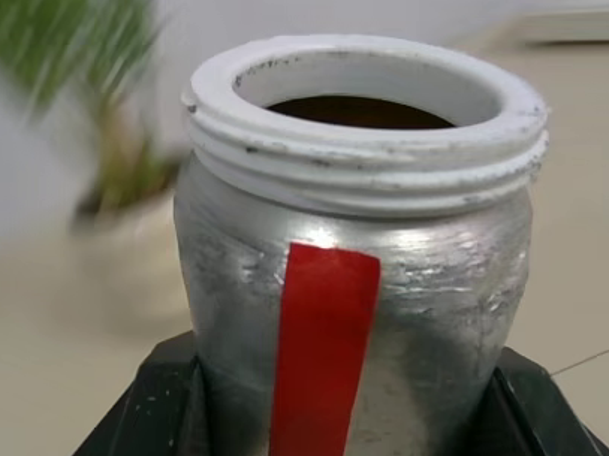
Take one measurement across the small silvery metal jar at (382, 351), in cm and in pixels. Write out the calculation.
Physical size ~ 3.6 cm
Edges: (198, 337), (494, 361)
Size in pixels = sqrt((494 - 198)**2 + (361 - 337)**2) = 297 px
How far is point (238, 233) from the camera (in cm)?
6.2
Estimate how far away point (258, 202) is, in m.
0.060
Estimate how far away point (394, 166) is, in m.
0.056
